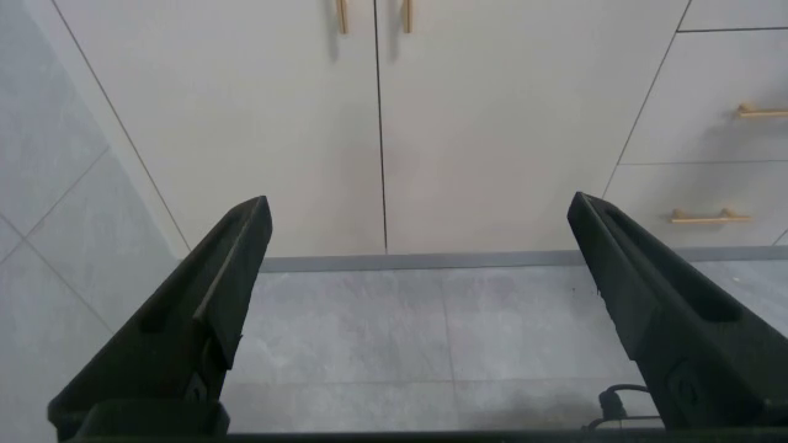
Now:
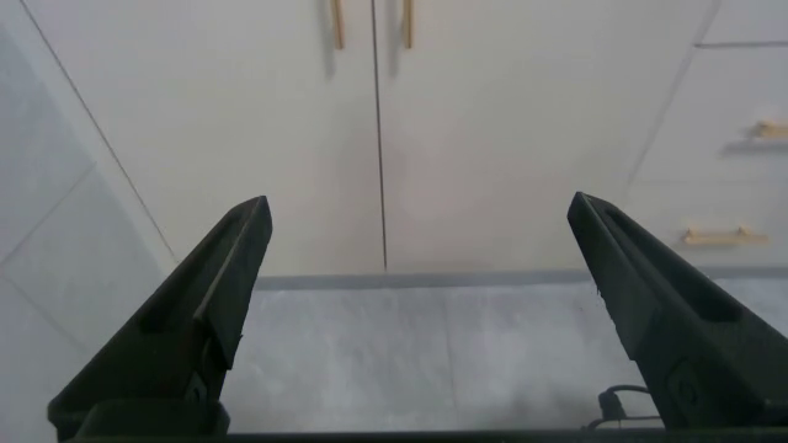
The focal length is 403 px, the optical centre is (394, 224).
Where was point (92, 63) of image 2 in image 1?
[111, 48]
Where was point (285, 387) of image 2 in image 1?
[289, 363]
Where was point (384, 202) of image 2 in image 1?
[385, 184]
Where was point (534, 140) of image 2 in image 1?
[527, 123]
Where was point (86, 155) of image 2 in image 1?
[102, 138]
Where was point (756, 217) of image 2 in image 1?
[740, 199]
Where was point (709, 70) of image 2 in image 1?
[690, 55]
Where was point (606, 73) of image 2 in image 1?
[593, 57]
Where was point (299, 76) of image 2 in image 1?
[305, 61]
